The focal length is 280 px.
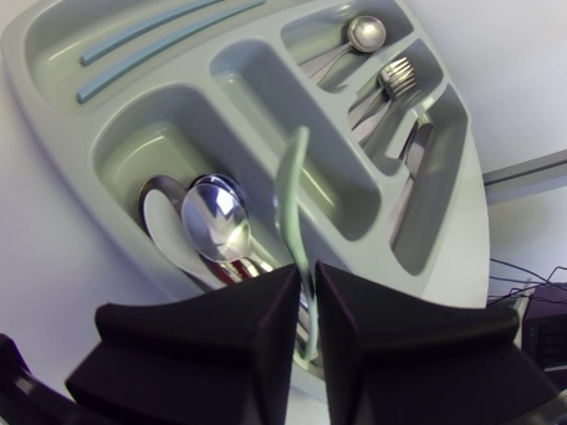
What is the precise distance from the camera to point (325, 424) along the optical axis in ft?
0.526

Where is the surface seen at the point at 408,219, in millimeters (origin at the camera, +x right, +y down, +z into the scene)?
(108, 7, 230)

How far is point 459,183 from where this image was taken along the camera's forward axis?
0.228 meters

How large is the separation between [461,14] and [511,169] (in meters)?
0.356

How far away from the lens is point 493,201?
0.455 meters

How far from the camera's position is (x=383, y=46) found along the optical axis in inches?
10.32

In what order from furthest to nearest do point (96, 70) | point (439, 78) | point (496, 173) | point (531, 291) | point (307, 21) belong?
point (531, 291) > point (496, 173) > point (439, 78) > point (307, 21) > point (96, 70)

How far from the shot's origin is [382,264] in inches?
6.23

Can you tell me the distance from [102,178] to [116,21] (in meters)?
0.104

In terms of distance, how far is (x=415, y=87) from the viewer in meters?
0.277

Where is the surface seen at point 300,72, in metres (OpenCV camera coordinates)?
(0.008, -0.077, 0.142)

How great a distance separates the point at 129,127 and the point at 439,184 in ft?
0.822

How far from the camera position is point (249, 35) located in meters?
0.127

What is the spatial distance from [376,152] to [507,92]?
0.574 meters

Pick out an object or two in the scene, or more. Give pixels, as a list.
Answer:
- green utensil (292, 189)

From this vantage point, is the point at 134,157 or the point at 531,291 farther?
the point at 531,291

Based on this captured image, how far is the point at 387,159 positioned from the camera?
0.196m

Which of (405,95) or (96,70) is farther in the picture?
(405,95)
